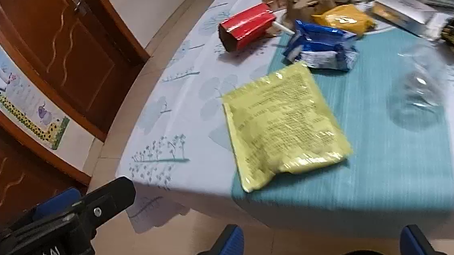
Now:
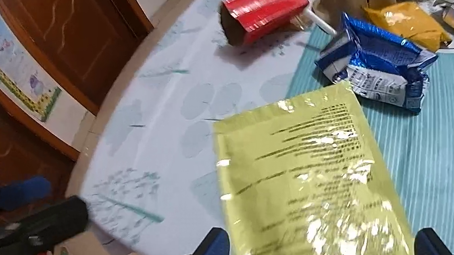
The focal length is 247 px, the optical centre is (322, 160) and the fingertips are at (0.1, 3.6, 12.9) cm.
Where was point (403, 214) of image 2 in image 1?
[338, 125]
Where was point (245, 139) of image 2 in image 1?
[241, 101]
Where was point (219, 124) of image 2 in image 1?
[225, 97]
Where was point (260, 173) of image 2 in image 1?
[251, 114]
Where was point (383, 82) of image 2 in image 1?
[323, 56]
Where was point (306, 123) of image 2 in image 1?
[277, 85]
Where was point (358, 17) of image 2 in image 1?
[308, 21]
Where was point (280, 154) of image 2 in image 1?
[263, 103]
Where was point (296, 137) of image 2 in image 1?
[272, 93]
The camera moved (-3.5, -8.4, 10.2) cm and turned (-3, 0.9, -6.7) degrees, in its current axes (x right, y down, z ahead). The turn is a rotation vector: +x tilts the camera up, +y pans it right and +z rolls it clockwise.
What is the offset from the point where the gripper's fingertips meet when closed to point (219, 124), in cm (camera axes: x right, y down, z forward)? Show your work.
In image 1: (225, 97)
Lens distortion: too large to triangulate
Estimated depth ≈ 18.9 cm
Right of the camera ≈ -8.4 cm
Down from the camera ≈ -3.0 cm
From the fingertips = (right, down, depth) − fingertips = (-8.4, -3.0, 18.9) − (0.1, 3.6, 12.9) = (-8.5, -6.6, 6.0) cm
Would the fingertips close on that exact spot? no
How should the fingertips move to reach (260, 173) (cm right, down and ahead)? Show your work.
In image 1: (251, 114)
Lens distortion: small
Without the rotation = (251, 114) rotated by (3, -0.9, 6.7) degrees = (253, 92)
Parallax in y = 92 − 173 = -81 px
Pixels from centre = 92 − 160 = -68 px
Depth = (focal length × move down − pixels from centre × move ahead) / parallax = (247 × (-8.4) − (-68) × 10.2) / (-81) = (-2074.8 − (-693.6)) / (-81) = -1381.2 / (-81) = 17.1 cm
Right of the camera = (x − centre x) × depth / focal length = (260 − 322) × 17.1 / 247 = -4.3 cm
Down from the camera = (y − centre y) × depth / focal length = (173 − 160) × 17.1 / 247 = 0.9 cm
From the fingertips = (right, down, depth) − fingertips = (-4.3, 0.9, 17.1) − (0.1, 3.6, 12.9) = (-4.4, -2.7, 4.2) cm
Would the fingertips close on that exact spot? no
